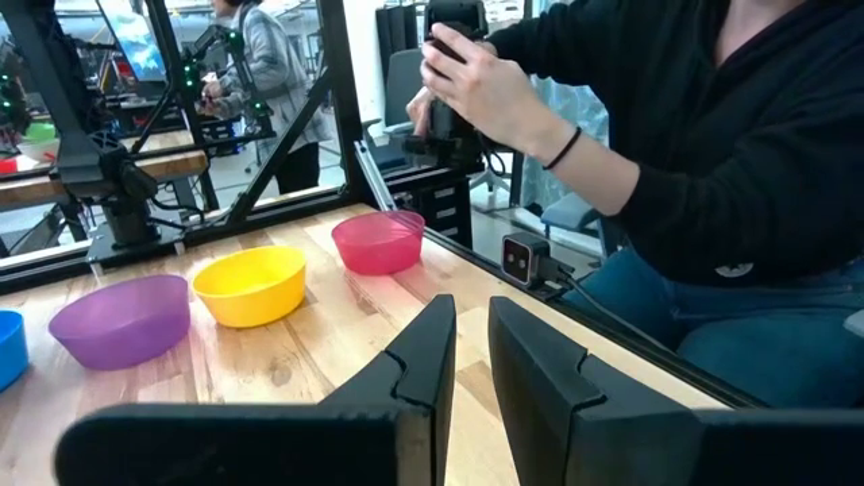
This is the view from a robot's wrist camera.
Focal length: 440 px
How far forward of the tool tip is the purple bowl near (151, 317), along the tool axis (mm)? Approximately 260 mm.
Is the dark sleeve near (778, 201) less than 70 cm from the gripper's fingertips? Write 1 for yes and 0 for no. 1
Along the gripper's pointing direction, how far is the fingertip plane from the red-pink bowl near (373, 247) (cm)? Roughly 39.2 cm ahead of the tips.
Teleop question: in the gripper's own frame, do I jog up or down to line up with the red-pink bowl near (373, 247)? In the end effector's frame, pointing straight at the red-pink bowl near (373, 247) requires the gripper to move down.
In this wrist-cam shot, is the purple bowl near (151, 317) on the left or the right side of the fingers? Left, I think.
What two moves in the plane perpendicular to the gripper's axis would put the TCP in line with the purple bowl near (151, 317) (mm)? The sideways and vertical offset from the gripper's axis to the purple bowl near (151, 317) is 275 mm to the left and 143 mm down.
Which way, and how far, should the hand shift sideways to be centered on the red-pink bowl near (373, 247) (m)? For the red-pink bowl near (373, 247): 0.085 m to the left.
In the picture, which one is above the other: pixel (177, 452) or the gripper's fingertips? The gripper's fingertips appear above pixel (177, 452) in the picture.
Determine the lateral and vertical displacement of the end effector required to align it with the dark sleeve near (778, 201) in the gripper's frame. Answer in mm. The in-plane displacement from the gripper axis to the dark sleeve near (778, 201) amounts to 280 mm to the right and 32 mm down.
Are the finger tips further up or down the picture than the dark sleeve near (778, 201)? In the picture, the finger tips appear further down.
